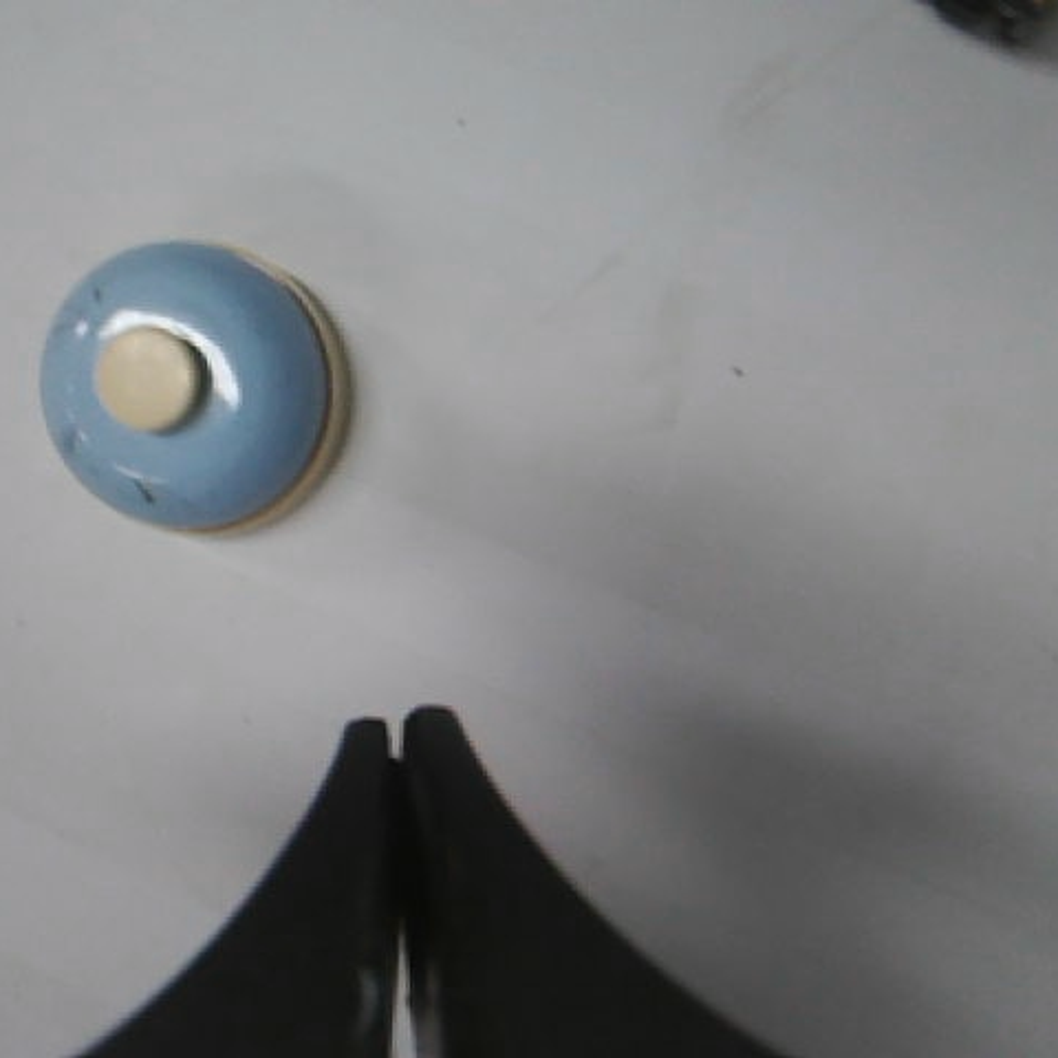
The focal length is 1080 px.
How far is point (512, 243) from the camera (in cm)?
24.0
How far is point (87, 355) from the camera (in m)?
0.21
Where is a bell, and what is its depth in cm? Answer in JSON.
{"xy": [184, 386], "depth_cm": 20.4}
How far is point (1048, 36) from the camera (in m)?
0.23
